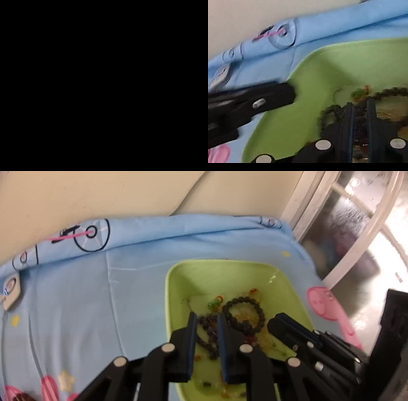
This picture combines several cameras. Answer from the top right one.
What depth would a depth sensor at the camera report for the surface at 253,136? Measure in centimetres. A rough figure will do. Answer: 17 centimetres.
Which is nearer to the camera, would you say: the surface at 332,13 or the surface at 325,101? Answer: The surface at 325,101.
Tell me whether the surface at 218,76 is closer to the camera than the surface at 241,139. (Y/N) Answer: N.
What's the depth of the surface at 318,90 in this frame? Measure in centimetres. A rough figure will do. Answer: 23 centimetres.
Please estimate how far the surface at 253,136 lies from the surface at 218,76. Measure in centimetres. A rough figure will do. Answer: 34 centimetres.
